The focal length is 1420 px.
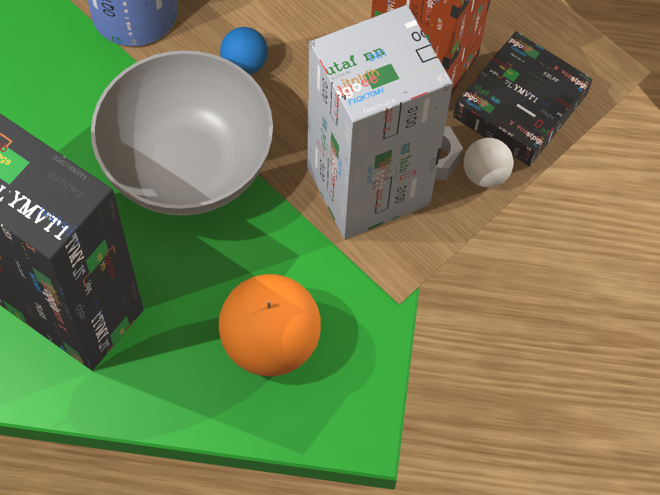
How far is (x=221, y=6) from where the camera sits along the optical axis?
1.219 meters

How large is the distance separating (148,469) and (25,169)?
0.976 meters

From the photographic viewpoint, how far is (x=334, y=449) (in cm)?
105.4

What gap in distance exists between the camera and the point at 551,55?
46.21 inches

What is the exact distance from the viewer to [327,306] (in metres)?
1.103

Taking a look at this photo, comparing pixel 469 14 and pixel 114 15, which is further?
pixel 114 15

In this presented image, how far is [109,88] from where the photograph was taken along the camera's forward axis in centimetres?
111.8

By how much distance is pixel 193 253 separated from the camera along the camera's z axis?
112.0cm

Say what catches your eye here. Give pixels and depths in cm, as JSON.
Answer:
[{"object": "bowl", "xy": [182, 132], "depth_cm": 116.0}]

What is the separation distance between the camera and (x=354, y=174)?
1029 mm

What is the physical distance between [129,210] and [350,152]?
22.5cm

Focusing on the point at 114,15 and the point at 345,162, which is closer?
the point at 345,162

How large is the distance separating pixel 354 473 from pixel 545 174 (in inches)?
41.67

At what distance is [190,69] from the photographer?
1.148 m

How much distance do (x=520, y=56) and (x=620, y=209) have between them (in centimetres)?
87.8

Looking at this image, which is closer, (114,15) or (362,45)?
(362,45)

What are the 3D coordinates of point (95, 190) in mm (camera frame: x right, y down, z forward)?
(-151, -37, 912)

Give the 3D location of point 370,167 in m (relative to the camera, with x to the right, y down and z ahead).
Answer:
(0.029, -0.058, 1.031)
